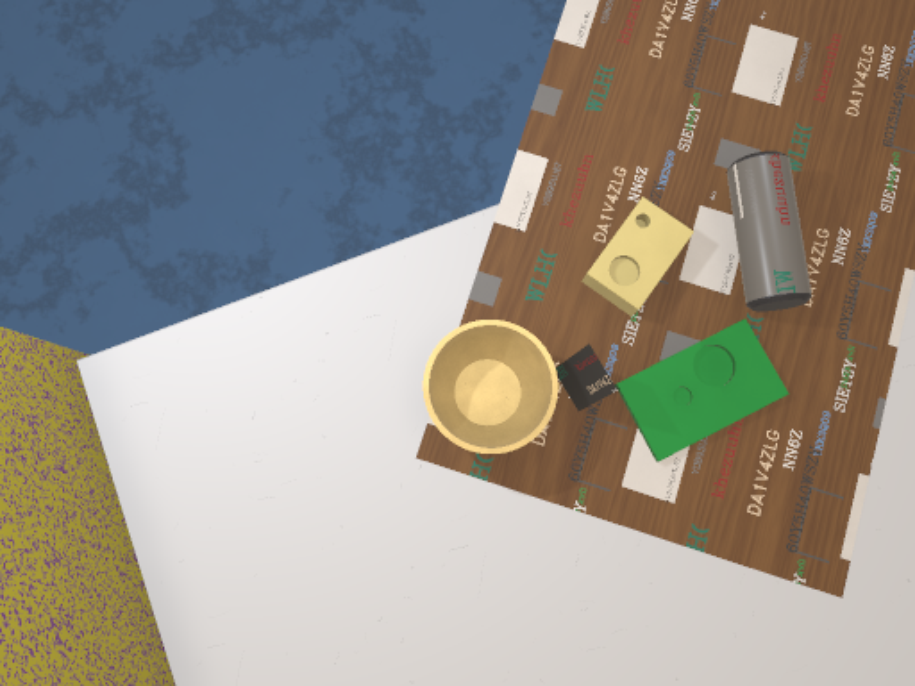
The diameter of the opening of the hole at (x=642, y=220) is 0.013 m.
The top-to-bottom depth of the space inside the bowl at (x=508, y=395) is 0.050 m.
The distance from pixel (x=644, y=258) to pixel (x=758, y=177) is 0.119 m.
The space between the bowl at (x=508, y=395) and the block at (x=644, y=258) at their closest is 0.082 m.
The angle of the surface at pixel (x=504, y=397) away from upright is 90°.
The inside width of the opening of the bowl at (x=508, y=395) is 0.101 m.
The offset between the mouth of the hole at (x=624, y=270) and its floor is 0.008 m.
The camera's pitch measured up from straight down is 10°.
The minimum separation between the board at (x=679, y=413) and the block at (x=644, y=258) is 0.048 m.
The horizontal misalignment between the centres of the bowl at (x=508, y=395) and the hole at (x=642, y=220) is 0.205 m.
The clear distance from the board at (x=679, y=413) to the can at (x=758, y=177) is 0.009 m.
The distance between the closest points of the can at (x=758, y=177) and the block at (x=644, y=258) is 0.039 m.
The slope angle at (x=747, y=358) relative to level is 0°.
